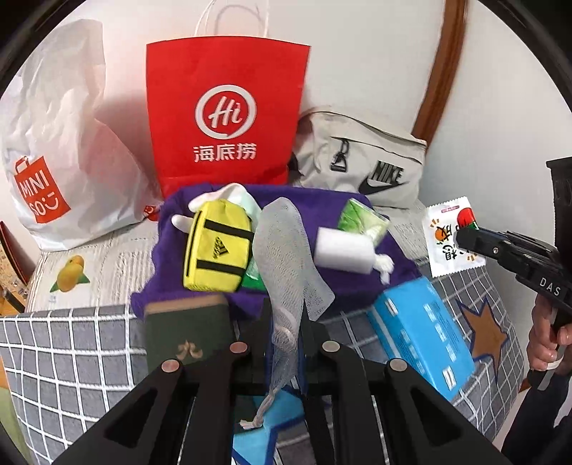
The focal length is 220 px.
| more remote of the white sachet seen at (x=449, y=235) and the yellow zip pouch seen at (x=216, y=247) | The yellow zip pouch |
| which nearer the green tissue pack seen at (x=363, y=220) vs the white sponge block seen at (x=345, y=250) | The white sponge block |
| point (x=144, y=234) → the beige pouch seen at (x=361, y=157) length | 394 millimetres |
